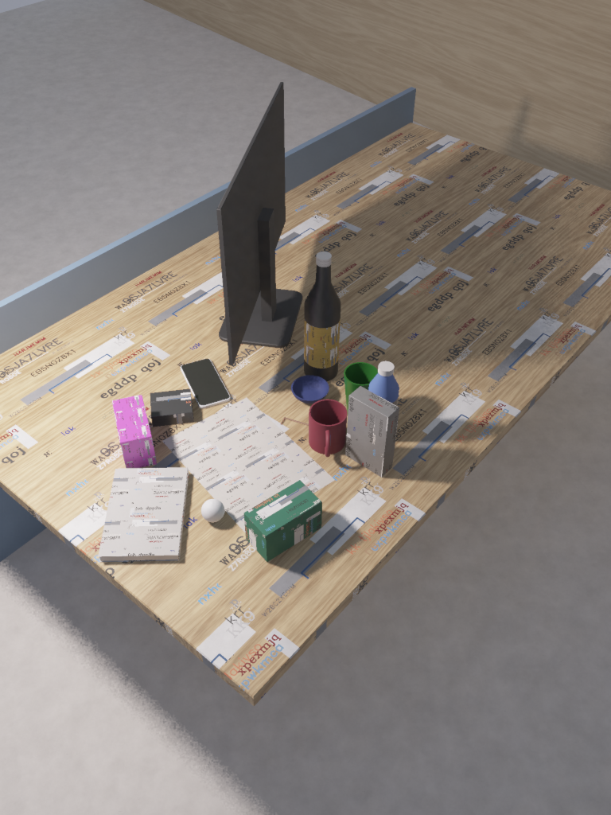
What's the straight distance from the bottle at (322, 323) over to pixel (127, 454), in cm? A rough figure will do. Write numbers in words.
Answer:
Forty-seven centimetres.
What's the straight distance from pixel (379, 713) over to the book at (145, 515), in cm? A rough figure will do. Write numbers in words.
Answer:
Seventy-nine centimetres.
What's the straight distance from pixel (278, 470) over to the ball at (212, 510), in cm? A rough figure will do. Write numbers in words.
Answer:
Eighteen centimetres.
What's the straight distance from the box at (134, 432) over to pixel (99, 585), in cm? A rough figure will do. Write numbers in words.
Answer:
Seventy-three centimetres.
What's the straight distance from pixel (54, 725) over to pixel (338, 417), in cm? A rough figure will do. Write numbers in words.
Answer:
Ninety-seven centimetres.
